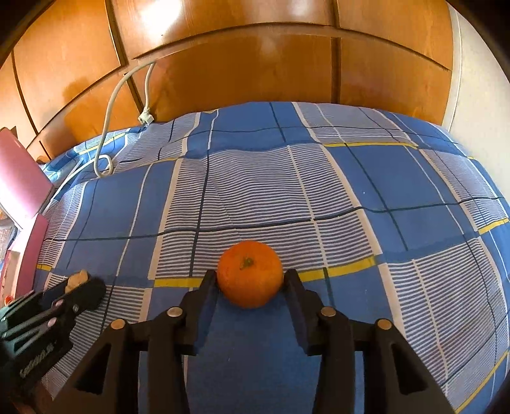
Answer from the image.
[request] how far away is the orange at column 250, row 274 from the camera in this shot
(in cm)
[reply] 10.2 cm
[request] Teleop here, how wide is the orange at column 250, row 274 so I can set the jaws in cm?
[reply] 3.9 cm
